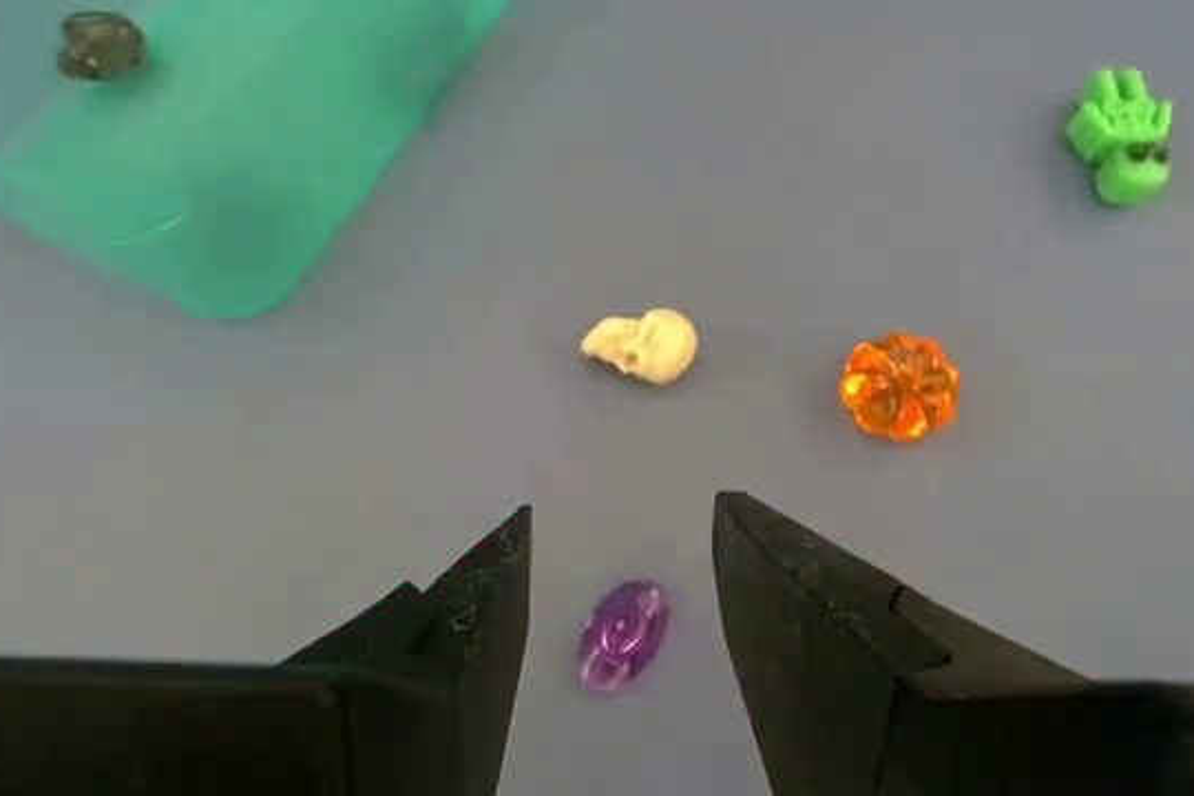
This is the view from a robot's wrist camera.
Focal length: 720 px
Prompt: If the photo were rotated 360 degrees, which side would the orange pumpkin end up on, left or right?
Response: Right

Prompt: If a tape measure were stretched from the beige skull to the orange pumpkin, which way would it unroll in the image, right or left?
Response: Right

Prompt: Would a person facing the camera need to reach to their left to get the green trinket at pixel (1115, 133)?
Response: Yes

Prompt: Trading the positions of the beige skull and the green trinket at pixel (1115, 133), which of them, the beige skull or the green trinket at pixel (1115, 133), moves to the left?
Response: The green trinket

